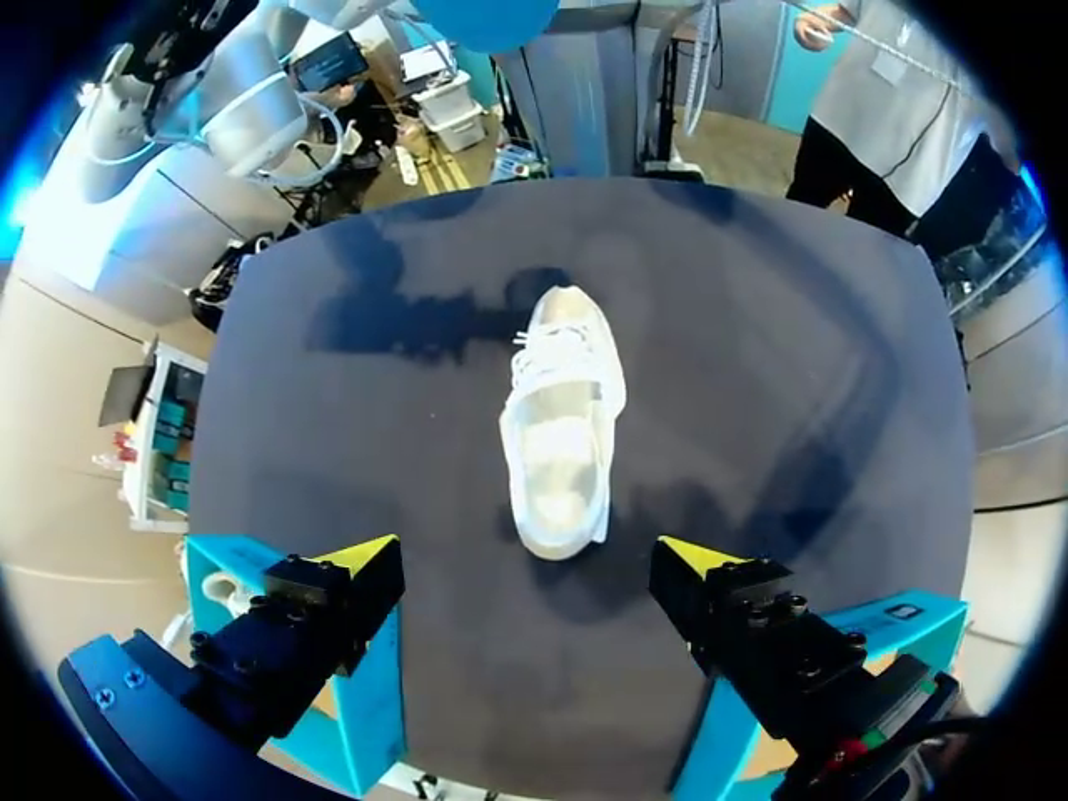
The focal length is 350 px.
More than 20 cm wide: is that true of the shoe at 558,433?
no

